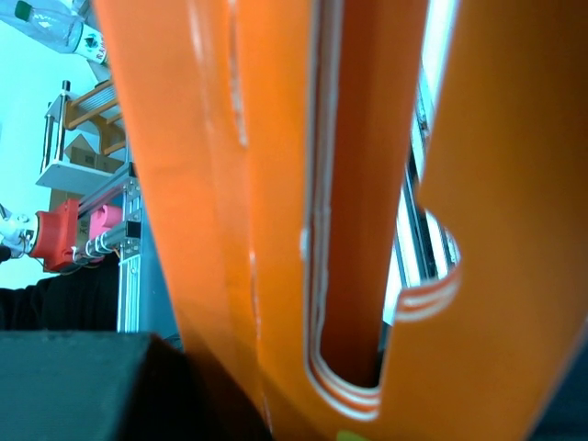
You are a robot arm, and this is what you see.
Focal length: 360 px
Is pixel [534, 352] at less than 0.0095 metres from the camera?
No

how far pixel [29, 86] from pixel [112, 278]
1126 millimetres

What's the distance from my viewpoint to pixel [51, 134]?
1282 millimetres

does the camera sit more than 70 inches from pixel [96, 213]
No

